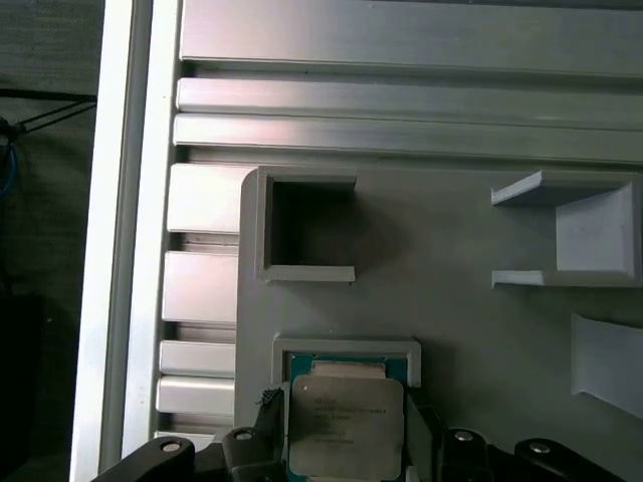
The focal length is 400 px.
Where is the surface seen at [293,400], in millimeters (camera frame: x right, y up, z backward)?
(-10, -59, -151)

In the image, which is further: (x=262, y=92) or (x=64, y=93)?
(x=64, y=93)

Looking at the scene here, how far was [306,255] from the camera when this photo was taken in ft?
0.55

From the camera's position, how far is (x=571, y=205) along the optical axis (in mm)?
156

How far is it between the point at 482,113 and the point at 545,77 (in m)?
0.03

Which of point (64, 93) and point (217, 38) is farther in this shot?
point (64, 93)

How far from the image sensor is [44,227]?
3.386 ft

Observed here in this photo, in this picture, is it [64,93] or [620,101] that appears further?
[64,93]

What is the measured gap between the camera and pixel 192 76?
18.5 centimetres

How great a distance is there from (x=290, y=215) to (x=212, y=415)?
9.4 cm

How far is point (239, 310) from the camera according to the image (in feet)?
0.55

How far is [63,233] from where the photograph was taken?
1.03 metres

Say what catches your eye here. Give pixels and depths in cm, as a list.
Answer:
- cpu (347, 428): 15.0 cm
- empty square pocket (305, 228): 16.9 cm

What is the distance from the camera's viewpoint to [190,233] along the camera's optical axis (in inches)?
7.10

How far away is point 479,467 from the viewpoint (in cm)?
9.3

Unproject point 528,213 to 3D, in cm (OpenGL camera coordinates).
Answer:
(8.8, 1.3, -16.7)

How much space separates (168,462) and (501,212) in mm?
150

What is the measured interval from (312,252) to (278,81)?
79mm
